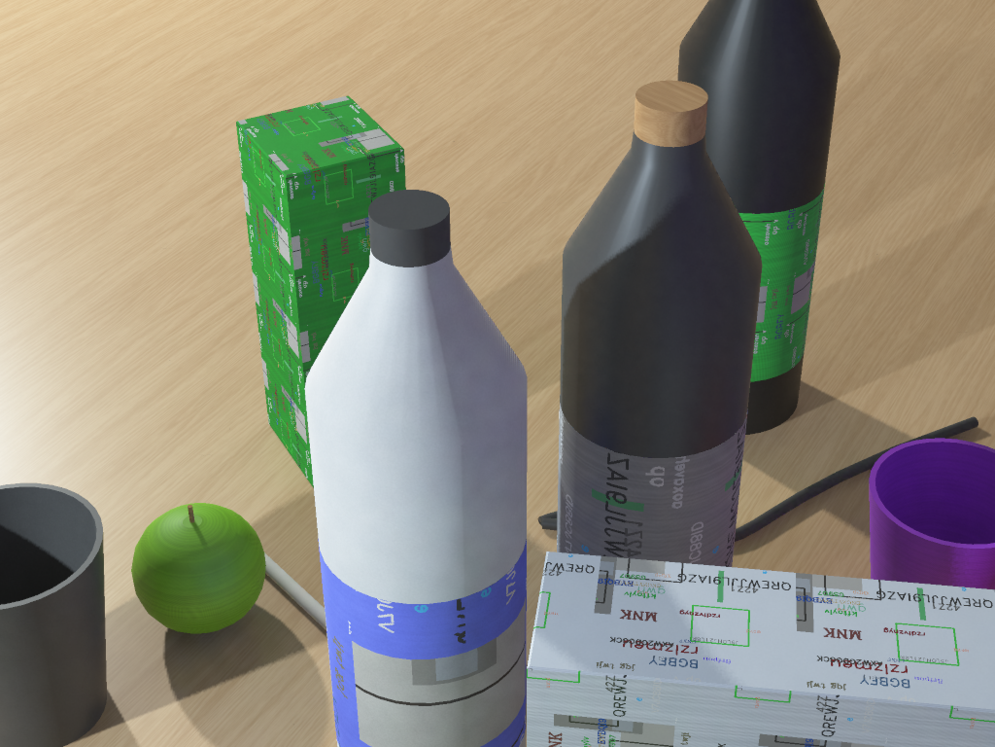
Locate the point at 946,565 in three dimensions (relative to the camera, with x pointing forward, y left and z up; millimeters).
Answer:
(782, -215, -92)

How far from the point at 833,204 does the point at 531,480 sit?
0.401m

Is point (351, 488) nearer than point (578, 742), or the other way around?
point (578, 742)

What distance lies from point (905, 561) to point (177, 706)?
368 mm

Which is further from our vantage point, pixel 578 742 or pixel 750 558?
pixel 750 558

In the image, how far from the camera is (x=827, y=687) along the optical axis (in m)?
0.533

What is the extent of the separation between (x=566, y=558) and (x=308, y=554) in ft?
1.167

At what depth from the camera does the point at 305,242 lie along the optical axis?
867 millimetres

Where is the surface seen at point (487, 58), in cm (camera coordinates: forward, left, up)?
(145.1, 0.9, 27.9)

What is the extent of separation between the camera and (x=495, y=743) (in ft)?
2.362

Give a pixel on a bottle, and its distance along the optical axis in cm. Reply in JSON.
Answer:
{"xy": [657, 349], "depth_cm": 69.9}

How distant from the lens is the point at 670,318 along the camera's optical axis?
2.261 feet

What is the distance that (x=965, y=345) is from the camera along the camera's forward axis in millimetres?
1078

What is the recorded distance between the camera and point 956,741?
533 mm

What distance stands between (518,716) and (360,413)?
0.625ft

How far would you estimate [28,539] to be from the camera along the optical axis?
80.8 cm

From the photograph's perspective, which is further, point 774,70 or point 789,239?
point 789,239

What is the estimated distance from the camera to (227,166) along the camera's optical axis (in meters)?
1.288
